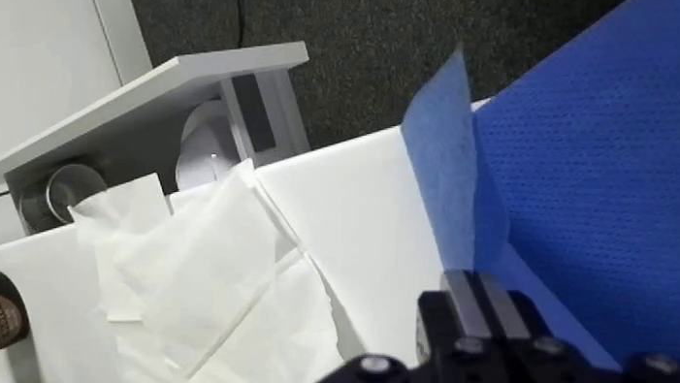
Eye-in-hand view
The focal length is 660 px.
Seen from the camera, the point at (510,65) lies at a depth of 1273 millimeters.
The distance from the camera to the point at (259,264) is 436 millimeters.
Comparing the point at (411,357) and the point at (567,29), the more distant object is the point at (567,29).
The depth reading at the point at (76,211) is 608 millimeters.
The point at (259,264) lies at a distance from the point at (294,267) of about 25 millimeters.
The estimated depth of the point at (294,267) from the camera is 429 millimeters.
